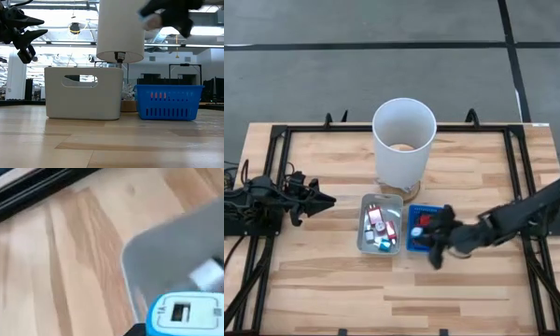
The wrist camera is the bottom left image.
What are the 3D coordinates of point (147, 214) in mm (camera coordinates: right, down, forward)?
(49, -51, 453)

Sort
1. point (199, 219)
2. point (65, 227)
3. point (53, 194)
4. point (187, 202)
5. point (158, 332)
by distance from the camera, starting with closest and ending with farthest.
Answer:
point (158, 332), point (199, 219), point (187, 202), point (65, 227), point (53, 194)

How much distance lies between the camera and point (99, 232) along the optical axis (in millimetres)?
474

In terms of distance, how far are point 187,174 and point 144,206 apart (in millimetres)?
78

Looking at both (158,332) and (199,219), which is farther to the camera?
(199,219)

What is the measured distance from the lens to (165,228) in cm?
29.3

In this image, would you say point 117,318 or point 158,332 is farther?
point 117,318

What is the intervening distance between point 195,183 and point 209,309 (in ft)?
1.281

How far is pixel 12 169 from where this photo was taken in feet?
2.362

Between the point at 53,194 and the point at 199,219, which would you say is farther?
the point at 53,194

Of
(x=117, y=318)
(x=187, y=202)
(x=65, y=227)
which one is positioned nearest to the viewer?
(x=117, y=318)

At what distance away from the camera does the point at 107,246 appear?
0.446 meters

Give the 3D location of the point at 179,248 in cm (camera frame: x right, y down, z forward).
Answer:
(6.4, -0.3, 30.8)

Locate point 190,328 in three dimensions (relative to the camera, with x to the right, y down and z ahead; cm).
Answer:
(2.0, 1.9, 8.1)

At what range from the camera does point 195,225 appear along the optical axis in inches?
11.65

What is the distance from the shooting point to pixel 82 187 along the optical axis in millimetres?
577

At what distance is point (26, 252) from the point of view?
1.717 feet

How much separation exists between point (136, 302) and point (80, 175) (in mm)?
381

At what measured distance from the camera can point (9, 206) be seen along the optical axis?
2.008 feet

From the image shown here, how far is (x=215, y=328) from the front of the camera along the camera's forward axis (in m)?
0.080

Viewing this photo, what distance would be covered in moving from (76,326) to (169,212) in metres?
0.188

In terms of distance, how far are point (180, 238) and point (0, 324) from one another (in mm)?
266

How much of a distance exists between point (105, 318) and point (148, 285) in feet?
0.258
